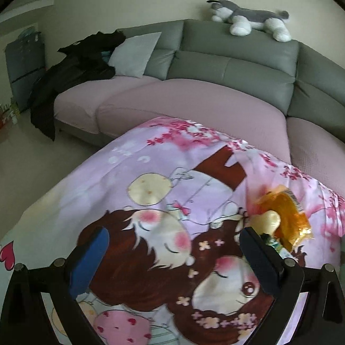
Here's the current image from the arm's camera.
camera to the spot at pixel (279, 244) longer than camera to the spot at pixel (137, 63)?
no

From the camera, how far is the orange packet @ (288, 215), in m? Reply in plain English.
Looks like 0.184 meters.

Which has more distance from the camera: the spot at pixel (122, 210) or the spot at pixel (295, 83)? Reply in plain English.
The spot at pixel (295, 83) is further away.

Give me the direct distance from the orange packet @ (288, 215) to the spot at pixel (176, 49). In m, please. Reply in plain English.
My estimate is 1.184 meters.

